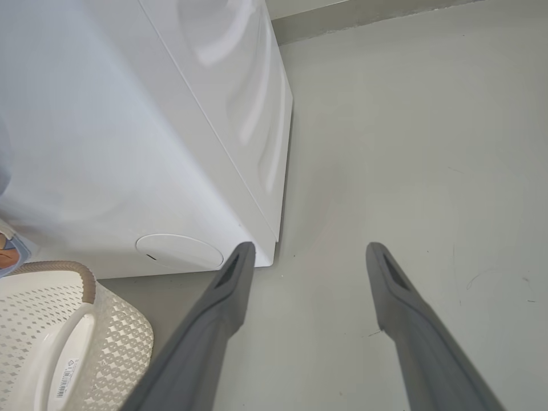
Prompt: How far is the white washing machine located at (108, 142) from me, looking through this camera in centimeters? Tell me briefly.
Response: Somewhere near 21.9 centimeters.

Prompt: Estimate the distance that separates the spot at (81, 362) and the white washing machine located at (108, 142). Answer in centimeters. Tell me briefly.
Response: approx 20.9 centimeters

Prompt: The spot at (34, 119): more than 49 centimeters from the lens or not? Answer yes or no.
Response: no

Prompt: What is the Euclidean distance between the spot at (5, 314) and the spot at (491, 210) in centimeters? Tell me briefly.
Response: Approximately 70.3 centimeters.

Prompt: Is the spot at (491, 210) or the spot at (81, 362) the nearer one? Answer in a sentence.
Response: That's the spot at (81, 362).

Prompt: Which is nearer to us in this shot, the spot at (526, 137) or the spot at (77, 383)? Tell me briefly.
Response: the spot at (77, 383)

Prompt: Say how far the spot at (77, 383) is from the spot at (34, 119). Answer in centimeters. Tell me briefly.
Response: Around 23.1 centimeters.

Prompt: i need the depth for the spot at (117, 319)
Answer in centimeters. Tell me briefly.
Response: Somewhere near 33.1 centimeters.

